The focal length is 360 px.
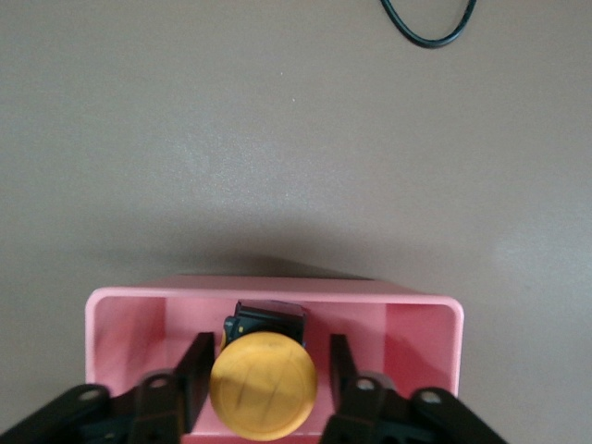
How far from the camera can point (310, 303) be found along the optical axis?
8.00 inches

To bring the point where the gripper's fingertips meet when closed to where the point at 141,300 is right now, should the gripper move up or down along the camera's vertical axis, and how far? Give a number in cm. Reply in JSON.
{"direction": "up", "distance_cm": 2.4}

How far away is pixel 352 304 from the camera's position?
0.206 meters

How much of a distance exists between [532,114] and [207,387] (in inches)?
9.09

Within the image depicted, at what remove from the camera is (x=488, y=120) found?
0.210 m

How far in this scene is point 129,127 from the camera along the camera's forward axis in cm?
19.6

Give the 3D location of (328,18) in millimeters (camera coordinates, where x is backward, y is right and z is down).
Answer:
(-202, 17, -116)

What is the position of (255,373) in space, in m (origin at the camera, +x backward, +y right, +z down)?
(-0.124, -0.015, 0.052)

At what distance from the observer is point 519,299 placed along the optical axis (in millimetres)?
216

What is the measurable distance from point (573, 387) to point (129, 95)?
1.033ft

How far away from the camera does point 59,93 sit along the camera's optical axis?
193 mm

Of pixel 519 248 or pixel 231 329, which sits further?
pixel 519 248

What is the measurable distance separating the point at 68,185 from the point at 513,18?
272 millimetres

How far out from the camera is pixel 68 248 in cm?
19.6

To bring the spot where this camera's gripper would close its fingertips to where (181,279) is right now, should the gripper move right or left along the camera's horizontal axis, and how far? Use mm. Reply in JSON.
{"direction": "left", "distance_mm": 46}

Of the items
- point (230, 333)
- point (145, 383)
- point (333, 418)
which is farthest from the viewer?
point (230, 333)

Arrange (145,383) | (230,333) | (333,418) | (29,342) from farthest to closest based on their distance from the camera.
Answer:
(29,342) → (230,333) → (145,383) → (333,418)

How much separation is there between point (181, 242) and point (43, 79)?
11.5cm

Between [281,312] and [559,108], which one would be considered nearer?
[281,312]

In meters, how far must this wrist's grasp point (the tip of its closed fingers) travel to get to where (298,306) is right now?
0.037

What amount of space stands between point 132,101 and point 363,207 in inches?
5.58

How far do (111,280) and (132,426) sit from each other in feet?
0.413

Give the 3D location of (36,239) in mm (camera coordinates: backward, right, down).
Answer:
(-194, -144, 9)

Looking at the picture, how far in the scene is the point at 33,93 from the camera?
192 millimetres

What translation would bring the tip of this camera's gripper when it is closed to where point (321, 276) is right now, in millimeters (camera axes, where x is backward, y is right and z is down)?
(-43, 24, -29)

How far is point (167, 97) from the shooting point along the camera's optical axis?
0.646 feet

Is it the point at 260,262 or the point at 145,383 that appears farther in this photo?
the point at 260,262
